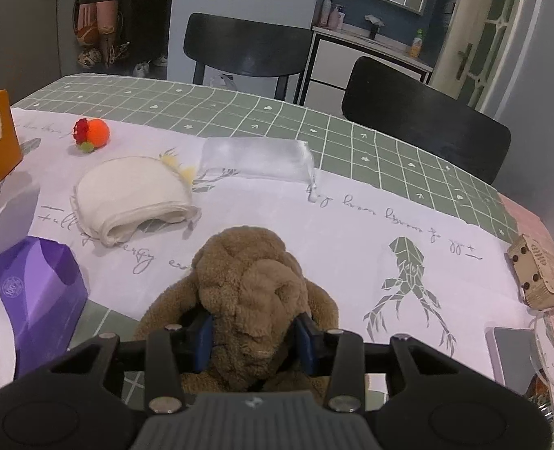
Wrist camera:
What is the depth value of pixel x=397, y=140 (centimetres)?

57.2

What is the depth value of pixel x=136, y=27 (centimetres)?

234.4

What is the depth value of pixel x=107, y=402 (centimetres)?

4.9

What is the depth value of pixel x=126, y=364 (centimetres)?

7.9

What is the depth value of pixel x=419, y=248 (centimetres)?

35.0

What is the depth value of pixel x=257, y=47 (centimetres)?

84.7

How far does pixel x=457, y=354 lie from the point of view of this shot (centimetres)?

24.8

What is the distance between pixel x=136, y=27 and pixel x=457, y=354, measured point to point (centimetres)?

336.5

